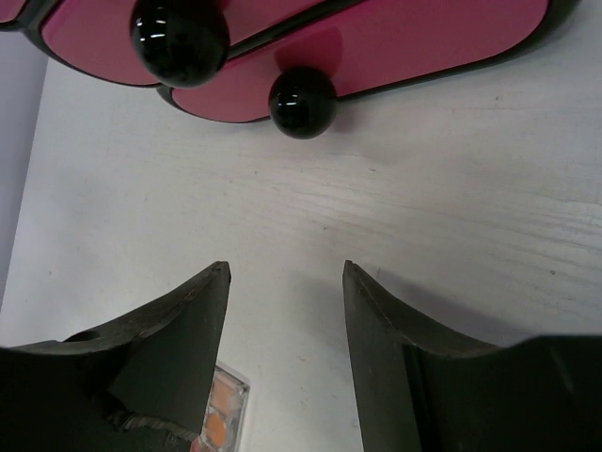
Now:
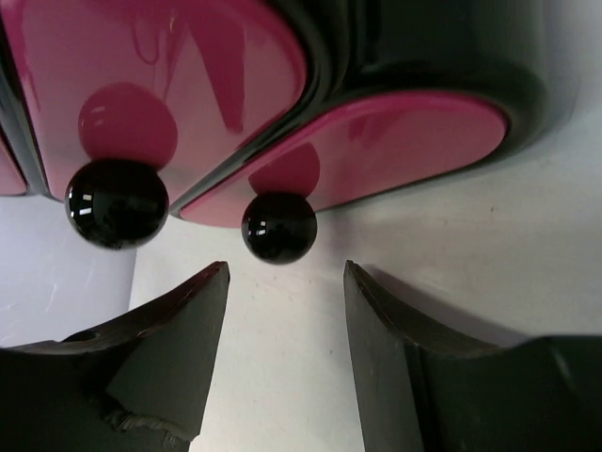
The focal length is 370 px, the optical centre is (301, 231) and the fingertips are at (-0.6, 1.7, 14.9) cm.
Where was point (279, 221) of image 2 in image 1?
[308, 97]
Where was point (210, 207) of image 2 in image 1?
[213, 87]
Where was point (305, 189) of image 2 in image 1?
[330, 69]
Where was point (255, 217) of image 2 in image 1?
[286, 91]
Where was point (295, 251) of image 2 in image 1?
[309, 131]
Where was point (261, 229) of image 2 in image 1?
[292, 101]
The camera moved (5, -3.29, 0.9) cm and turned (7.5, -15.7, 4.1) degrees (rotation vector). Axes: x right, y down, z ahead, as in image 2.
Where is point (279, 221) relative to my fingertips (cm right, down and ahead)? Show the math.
Same point in image 1: (308, 97)
Lens distortion: small
Corrected for the turn = (308, 97) rotated by (-7.5, 15.7, -4.1) degrees = (402, 142)
Shift in x = 402 - 279 = 123 px
Pixels from centre = 402 - 301 = 101 px
Depth = (focal length * move right - pixels from centre * move ahead) / shift = (370 * 5 - 101 * 0.9) / 123 = (1850 - 90.9) / 123 = 1759.1 / 123 = 14.3 cm
Right of the camera = (x - centre x) * depth / focal length = (279 - 301) * 14.3 / 370 = -0.9 cm
Down from the camera = (y - centre y) * depth / focal length = (221 - 231) * 14.3 / 370 = -0.4 cm
Offset = (right, down, depth) - fingertips = (-0.9, -0.4, 14.3) - (-0.6, 1.7, 14.9) = (-0.3, -2.1, -0.6) cm
Between the fingers? maybe
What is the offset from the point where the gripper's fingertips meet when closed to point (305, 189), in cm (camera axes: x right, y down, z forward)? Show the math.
Same point in image 1: (330, 69)
Lens distortion: small
Corrected for the turn = (330, 69) rotated by (-7.5, 15.7, -4.1) degrees = (423, 112)
Shift in x = 423 - 305 = 118 px
Pixels from centre = 423 - 301 = 122 px
Depth = (focal length * move right - pixels from centre * move ahead) / shift = (370 * 5 - 122 * 0.9) / 118 = (1850 - 109.8) / 118 = 1740.2 / 118 = 14.7 cm
Right of the camera = (x - centre x) * depth / focal length = (305 - 301) * 14.7 / 370 = 0.2 cm
Down from the camera = (y - centre y) * depth / focal length = (189 - 231) * 14.7 / 370 = -1.7 cm
Offset = (right, down, depth) - fingertips = (0.2, -1.7, 14.7) - (-0.6, 1.7, 14.9) = (0.8, -3.4, -0.2) cm
Between the fingers? no
